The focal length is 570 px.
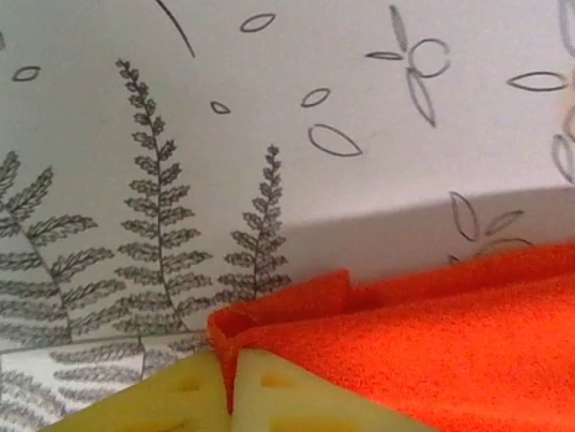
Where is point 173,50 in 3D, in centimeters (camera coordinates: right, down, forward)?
(-1.8, -2.6, 8.8)

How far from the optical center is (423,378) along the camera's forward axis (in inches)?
4.10

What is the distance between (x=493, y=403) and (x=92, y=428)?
0.241 feet

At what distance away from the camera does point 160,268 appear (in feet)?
0.323

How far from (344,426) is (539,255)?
0.058 meters

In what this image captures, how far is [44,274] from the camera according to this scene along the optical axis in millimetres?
95

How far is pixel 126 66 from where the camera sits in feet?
0.286

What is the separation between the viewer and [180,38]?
0.288ft

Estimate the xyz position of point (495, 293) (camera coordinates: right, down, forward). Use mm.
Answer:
(36, 13, 106)

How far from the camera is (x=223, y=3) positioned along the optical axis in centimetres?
8.7

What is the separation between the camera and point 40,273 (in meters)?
0.094

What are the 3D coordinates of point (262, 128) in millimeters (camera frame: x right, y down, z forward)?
(-4, -15, 95)

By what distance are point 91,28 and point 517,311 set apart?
0.086 metres

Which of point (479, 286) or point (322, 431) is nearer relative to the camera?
point (322, 431)

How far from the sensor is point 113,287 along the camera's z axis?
98 millimetres

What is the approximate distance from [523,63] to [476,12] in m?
0.012

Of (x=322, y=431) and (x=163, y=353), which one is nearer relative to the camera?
(x=322, y=431)

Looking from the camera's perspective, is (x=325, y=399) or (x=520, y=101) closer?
(x=325, y=399)

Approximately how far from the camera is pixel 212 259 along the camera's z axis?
0.100 metres

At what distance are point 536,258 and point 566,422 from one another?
31 mm

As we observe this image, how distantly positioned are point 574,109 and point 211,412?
0.081 metres
